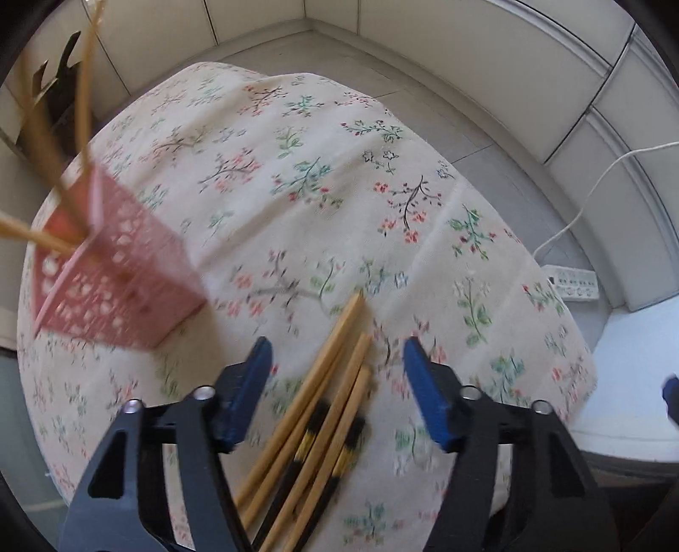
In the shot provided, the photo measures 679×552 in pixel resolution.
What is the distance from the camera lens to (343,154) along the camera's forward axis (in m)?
0.190

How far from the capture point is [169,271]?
0.124 metres

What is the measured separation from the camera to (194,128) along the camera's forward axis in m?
0.206

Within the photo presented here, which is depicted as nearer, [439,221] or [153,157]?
[439,221]

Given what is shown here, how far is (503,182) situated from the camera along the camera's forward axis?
1.662ft

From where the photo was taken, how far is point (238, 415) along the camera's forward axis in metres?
0.071

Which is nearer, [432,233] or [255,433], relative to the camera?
[255,433]

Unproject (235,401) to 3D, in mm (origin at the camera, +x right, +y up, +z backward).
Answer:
(-33, -40, -72)

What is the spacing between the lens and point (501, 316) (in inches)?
6.05

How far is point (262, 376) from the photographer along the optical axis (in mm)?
98

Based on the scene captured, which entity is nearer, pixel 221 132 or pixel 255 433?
pixel 255 433

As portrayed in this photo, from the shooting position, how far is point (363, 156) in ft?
0.621

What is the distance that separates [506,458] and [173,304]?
0.244 metres

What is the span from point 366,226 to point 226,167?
0.429ft

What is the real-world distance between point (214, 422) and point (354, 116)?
243 millimetres

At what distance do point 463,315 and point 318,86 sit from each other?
268 mm

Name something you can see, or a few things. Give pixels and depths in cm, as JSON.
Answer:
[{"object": "pink perforated basket", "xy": [114, 276], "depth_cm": 8.6}, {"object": "flowered tablecloth", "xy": [339, 191], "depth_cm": 18.1}]

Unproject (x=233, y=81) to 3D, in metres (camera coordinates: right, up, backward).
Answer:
(-0.129, 0.238, -0.231)
